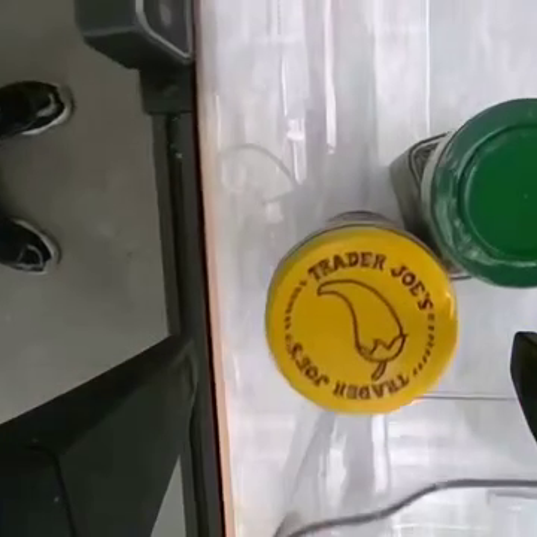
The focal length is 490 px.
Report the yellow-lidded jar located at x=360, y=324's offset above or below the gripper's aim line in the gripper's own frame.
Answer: up: 0.2 centimeters
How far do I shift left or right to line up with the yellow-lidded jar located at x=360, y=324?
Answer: right: 0.1 centimeters
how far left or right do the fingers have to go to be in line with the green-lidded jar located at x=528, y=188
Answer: right: 3.9 centimeters
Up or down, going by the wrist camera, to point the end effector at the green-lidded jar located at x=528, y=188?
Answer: up
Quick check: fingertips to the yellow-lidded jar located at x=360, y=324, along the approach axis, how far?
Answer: 1.0 centimeters
